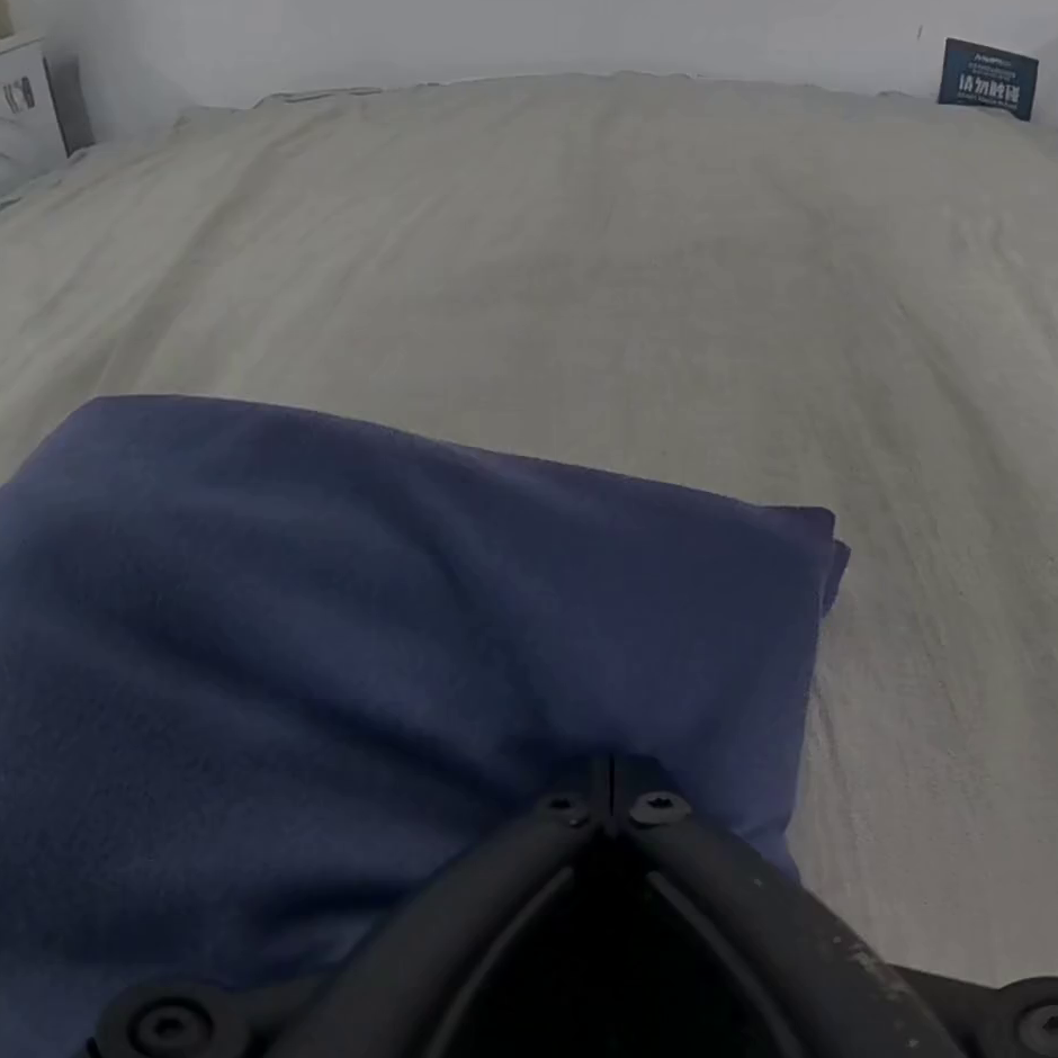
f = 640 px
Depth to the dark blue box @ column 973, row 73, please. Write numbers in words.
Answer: eighty-four centimetres
